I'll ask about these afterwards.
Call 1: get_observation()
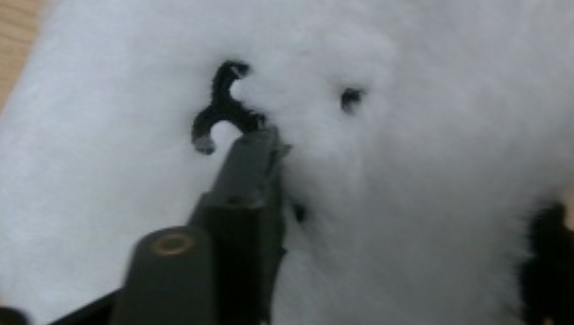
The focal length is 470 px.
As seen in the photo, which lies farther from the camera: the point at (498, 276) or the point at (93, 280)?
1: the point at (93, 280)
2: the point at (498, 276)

1

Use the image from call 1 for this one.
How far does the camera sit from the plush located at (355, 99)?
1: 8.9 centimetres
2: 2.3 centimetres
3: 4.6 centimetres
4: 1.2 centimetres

1

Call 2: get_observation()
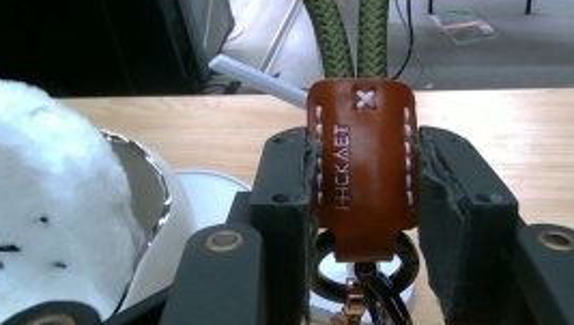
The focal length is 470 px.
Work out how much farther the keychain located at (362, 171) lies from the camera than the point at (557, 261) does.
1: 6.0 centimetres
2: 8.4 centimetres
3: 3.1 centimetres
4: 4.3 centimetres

3

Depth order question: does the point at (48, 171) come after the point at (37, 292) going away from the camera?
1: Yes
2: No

2

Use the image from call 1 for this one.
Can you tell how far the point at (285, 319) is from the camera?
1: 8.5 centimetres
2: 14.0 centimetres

1

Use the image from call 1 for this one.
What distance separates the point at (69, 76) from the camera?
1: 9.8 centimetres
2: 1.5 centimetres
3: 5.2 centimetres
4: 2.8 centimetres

1

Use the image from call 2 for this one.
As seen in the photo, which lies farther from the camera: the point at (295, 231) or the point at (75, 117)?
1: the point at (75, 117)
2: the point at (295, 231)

1

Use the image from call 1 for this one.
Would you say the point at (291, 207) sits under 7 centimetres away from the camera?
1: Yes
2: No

2

